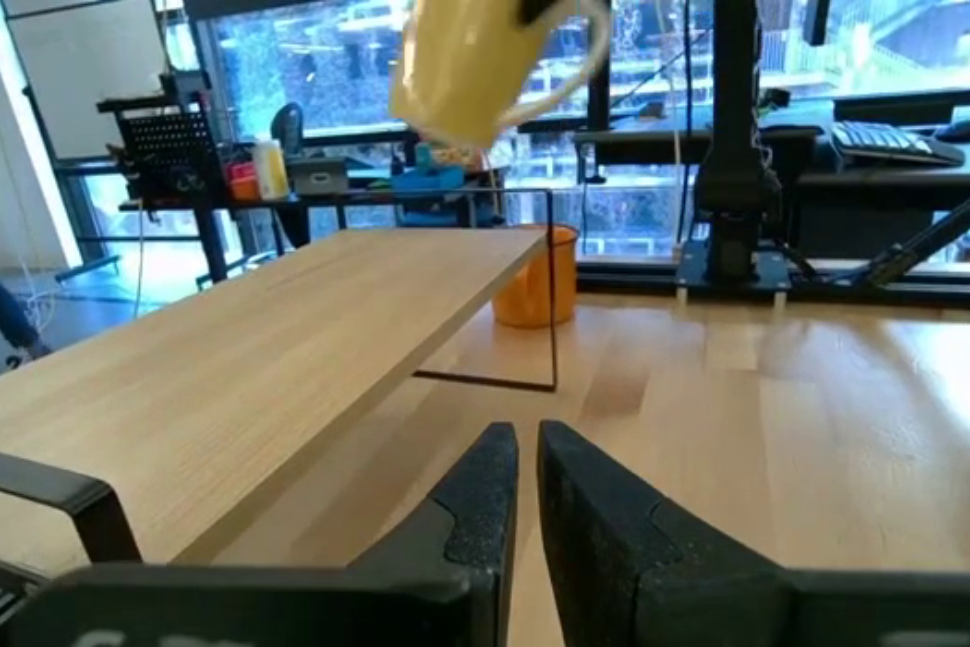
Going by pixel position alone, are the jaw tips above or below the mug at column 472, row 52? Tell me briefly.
In the image, the jaw tips are below the mug at column 472, row 52.
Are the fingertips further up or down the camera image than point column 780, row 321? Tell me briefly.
The fingertips are further down in the camera image.
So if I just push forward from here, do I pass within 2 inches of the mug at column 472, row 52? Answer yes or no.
no
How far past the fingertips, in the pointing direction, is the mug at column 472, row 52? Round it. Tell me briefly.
Approx. 12 inches.
